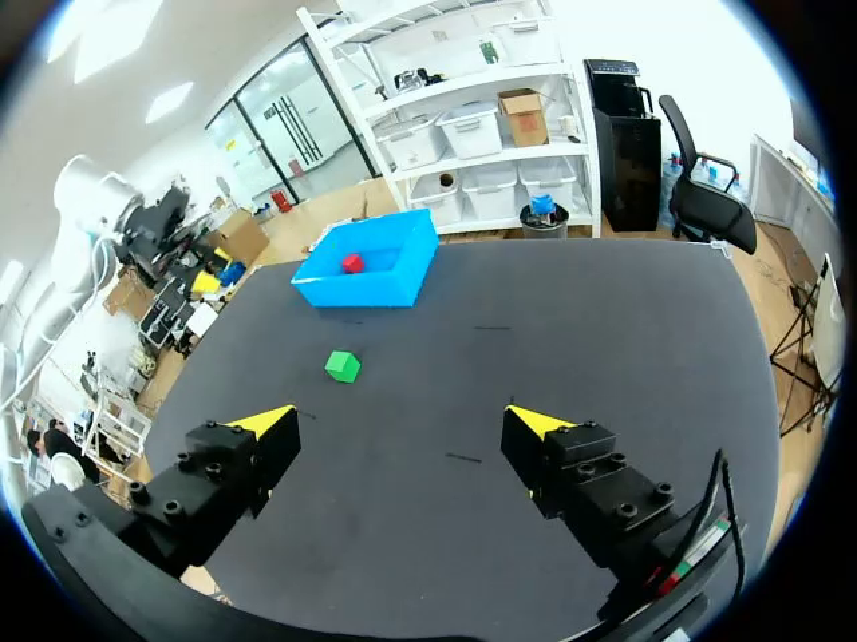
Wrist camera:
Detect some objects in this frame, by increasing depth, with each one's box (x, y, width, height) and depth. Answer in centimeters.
1. green cube: [325, 350, 37, 34]; 34.9 cm
2. red cube: [343, 254, 21, 20]; 51.2 cm
3. blue box: [291, 209, 148, 99]; 53.3 cm
4. cardboard box: [498, 90, 51, 57]; 94.3 cm
5. white metal shelf: [391, 139, 198, 42]; 101.2 cm
6. white plastic storage bin: [437, 102, 65, 57]; 108.9 cm
7. trash can: [520, 205, 49, 34]; 116.2 cm
8. white plastic storage bin: [376, 115, 71, 55]; 124.4 cm
9. white plastic storage bin: [518, 156, 59, 59]; 126.0 cm
10. white plastic storage bin: [462, 163, 56, 56]; 136.3 cm
11. white plastic storage bin: [408, 171, 54, 59]; 152.0 cm
12. cardboard box: [206, 209, 63, 59]; 290.2 cm

